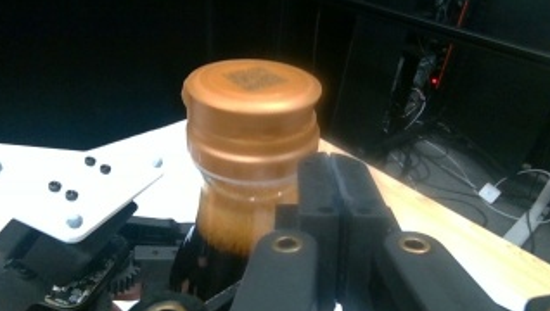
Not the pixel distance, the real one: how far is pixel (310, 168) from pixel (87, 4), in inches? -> 42.1 in
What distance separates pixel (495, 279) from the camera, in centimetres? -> 37.2 cm
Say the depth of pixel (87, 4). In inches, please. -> 38.7 in
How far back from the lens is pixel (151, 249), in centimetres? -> 20.0 cm
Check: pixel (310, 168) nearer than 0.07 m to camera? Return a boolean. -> False
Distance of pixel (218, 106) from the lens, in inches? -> 4.9 in
